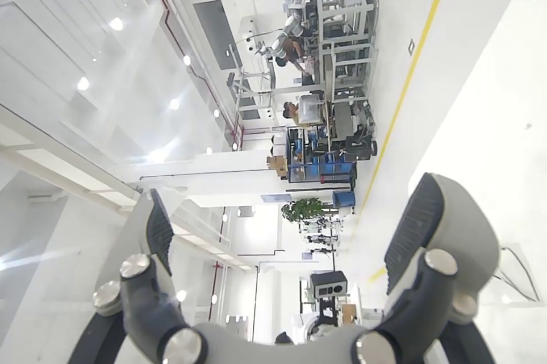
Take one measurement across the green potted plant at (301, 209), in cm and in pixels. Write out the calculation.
Physical span ≈ 105.3 cm
Opposite edges: (282, 212), (322, 207)
Span in pixels = √((322 − 282)² + (212 − 207)²) = 40 px
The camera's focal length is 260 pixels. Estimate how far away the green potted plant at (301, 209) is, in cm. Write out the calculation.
Distance from the camera = focal length × physical span ÷ span in pixels = 260 × 105.3 ÷ 40 = 684.5 cm
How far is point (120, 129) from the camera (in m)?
4.893
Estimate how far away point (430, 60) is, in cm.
209.9
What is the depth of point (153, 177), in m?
6.345
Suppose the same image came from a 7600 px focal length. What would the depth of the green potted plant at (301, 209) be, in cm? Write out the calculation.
Distance from the camera = focal length × physical span ÷ span in pixels = 7600 × 105.3 ÷ 40 = 20007.0 cm
